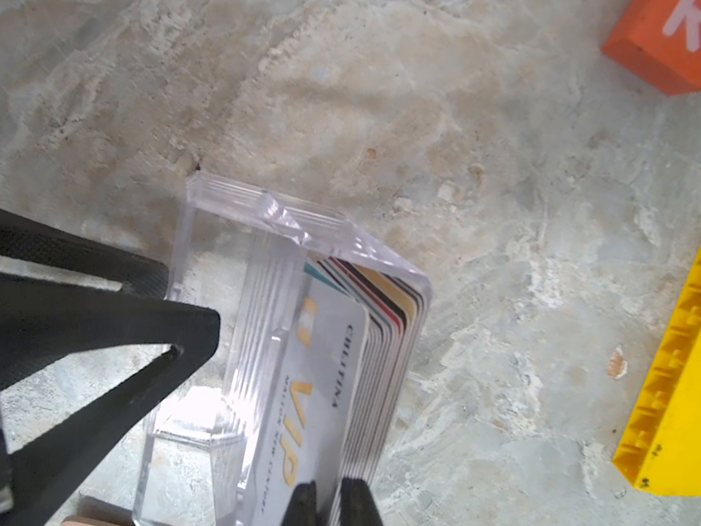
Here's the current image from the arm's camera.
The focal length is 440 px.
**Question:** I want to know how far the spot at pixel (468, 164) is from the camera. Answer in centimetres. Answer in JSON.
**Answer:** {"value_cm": 16.1}

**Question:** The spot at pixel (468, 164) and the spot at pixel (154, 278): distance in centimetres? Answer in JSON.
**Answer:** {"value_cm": 12.5}

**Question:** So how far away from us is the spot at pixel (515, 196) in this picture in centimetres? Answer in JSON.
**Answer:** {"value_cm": 16.3}

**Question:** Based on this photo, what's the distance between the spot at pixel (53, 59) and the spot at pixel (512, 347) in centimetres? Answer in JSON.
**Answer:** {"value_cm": 20.1}

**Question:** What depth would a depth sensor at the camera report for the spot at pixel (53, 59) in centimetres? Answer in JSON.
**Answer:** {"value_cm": 15.3}

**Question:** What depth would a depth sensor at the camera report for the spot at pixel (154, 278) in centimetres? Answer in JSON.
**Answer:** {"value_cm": 16.5}

